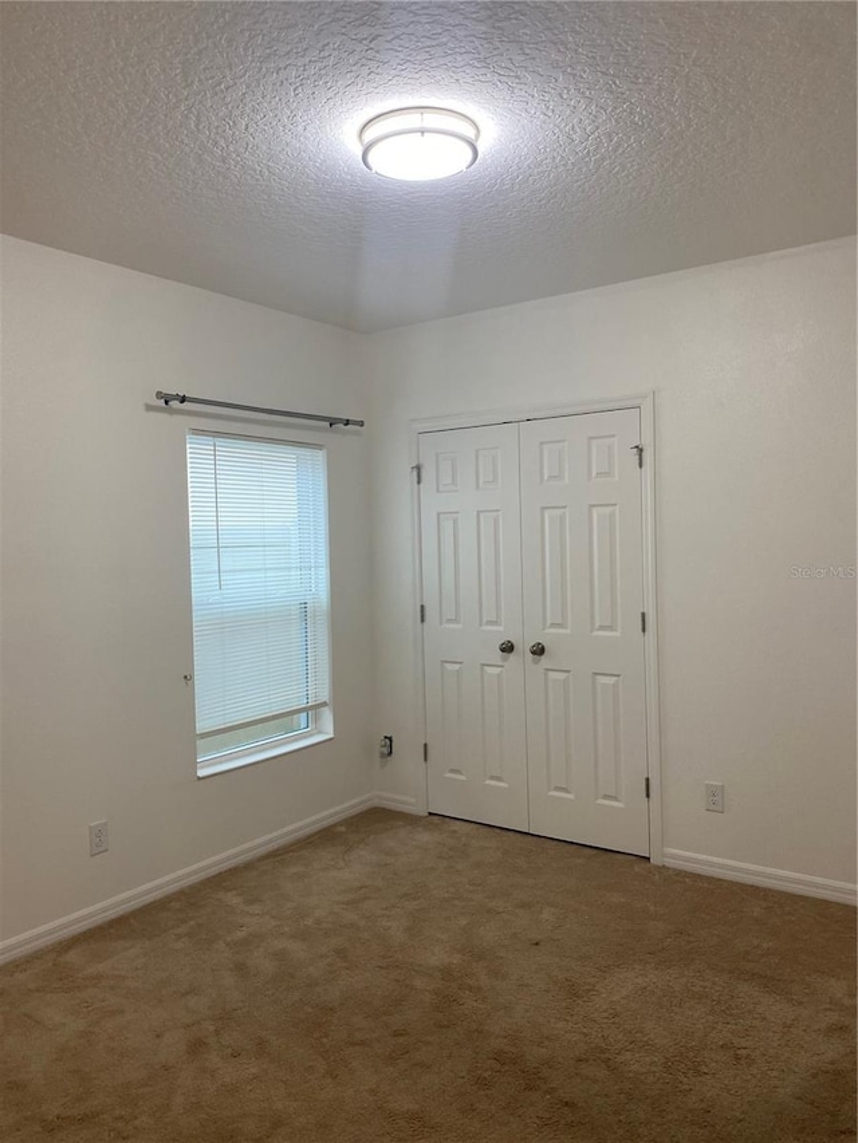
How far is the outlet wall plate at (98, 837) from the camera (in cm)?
329.9
